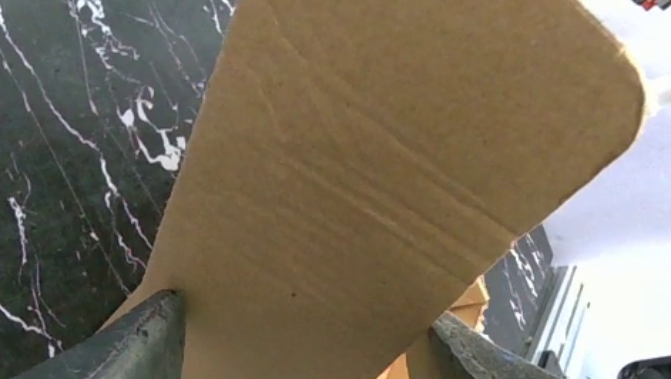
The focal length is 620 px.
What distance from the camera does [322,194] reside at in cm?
10.8

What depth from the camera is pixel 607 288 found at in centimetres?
83.8

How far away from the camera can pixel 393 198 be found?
0.10 m

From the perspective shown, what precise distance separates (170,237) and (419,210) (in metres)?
0.05

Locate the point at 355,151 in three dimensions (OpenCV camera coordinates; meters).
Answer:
(0.003, -0.006, 0.101)

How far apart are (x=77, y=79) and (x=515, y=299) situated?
1.687ft

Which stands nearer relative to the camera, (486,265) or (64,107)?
(486,265)

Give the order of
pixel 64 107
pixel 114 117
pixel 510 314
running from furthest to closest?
pixel 510 314
pixel 114 117
pixel 64 107

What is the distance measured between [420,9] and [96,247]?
226mm

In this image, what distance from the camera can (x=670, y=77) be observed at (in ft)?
1.76

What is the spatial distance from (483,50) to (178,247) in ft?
0.24

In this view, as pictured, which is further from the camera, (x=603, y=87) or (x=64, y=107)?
(x=64, y=107)

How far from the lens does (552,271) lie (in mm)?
818

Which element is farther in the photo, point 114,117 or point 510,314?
point 510,314

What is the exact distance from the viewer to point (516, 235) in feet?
0.33

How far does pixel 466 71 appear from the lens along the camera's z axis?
0.09m

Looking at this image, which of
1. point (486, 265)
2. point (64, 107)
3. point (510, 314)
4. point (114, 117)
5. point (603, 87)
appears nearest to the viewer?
point (603, 87)

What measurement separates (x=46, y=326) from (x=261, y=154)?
0.18m

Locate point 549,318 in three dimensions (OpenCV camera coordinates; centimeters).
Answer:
(25.2, 15.3, 73.4)

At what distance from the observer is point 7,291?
0.763 feet

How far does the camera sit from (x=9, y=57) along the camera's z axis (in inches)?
10.31

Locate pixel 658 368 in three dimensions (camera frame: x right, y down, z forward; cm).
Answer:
(29.0, 16.1, 55.5)

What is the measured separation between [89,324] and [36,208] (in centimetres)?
5.4
